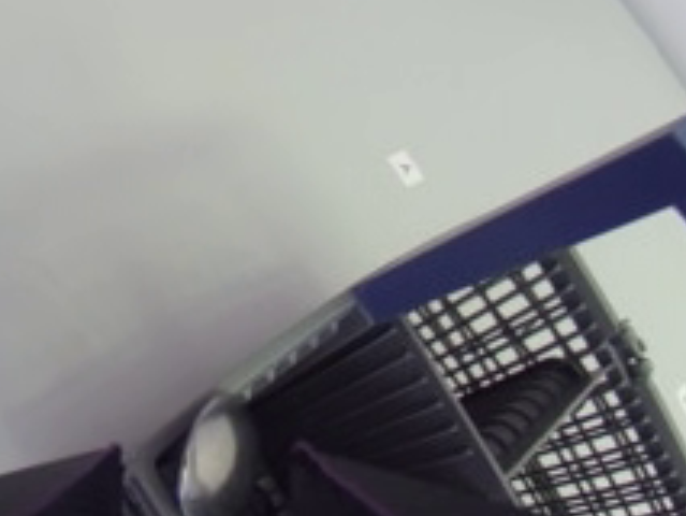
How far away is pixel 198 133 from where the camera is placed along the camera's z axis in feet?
1.030

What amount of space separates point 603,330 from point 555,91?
29.5 centimetres

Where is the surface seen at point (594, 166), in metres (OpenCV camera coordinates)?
(0.042, -0.015, 0.117)

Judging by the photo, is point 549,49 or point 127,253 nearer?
point 127,253

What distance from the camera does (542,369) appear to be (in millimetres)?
216

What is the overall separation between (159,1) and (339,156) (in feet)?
0.383

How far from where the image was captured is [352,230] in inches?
13.20

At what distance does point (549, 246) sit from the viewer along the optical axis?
0.128 m

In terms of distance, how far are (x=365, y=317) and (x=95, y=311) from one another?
13.1 cm

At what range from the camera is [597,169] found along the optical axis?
0.116 metres

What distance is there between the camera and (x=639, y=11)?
613 millimetres

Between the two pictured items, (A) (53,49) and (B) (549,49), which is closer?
(A) (53,49)

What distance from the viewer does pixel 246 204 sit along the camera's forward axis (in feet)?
1.023

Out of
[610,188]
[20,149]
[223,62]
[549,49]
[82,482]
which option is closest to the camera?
[82,482]

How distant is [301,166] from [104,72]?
0.099 metres

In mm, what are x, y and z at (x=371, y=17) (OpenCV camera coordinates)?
(20, -138, 409)

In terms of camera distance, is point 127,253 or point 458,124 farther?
point 458,124

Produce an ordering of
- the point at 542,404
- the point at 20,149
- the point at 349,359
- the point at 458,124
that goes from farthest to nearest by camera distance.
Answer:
the point at 458,124 → the point at 20,149 → the point at 542,404 → the point at 349,359

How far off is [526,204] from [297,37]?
10.62 inches

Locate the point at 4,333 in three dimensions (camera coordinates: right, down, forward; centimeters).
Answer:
(-11.8, 2.7, 23.8)

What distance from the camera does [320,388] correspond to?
0.193 meters

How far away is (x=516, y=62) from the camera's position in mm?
464

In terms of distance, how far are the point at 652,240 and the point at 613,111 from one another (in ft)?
0.336
